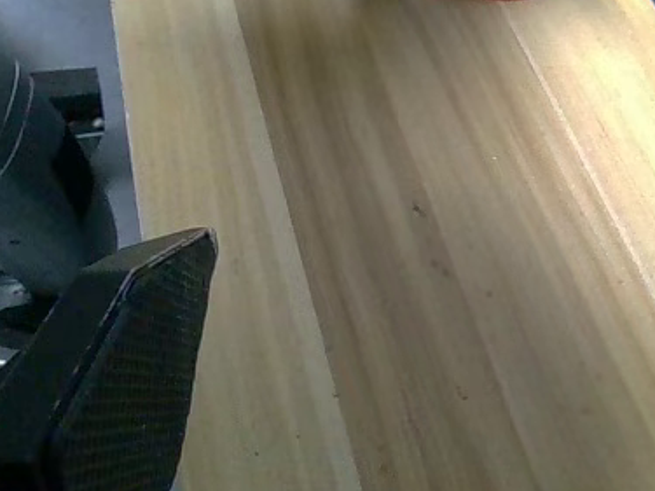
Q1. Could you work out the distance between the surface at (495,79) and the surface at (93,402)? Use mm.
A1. My estimate is 303 mm.

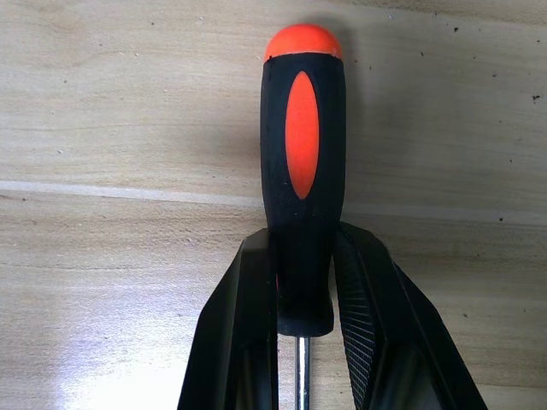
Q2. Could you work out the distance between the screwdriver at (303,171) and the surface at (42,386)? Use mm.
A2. My estimate is 120 mm.

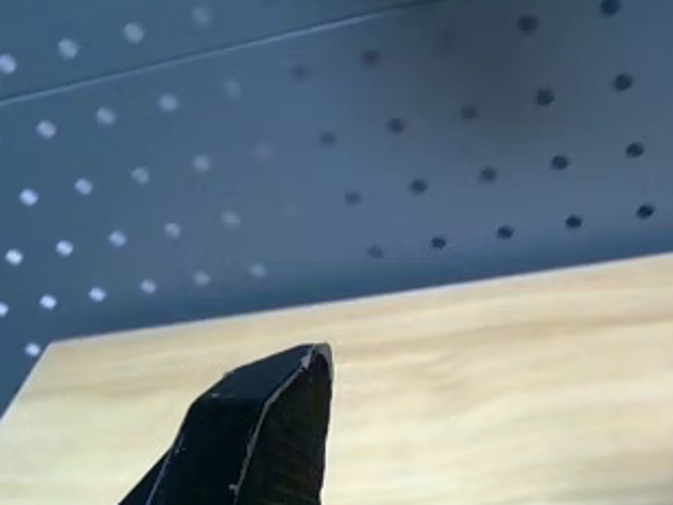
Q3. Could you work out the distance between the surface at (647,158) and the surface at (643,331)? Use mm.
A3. My estimate is 68 mm.

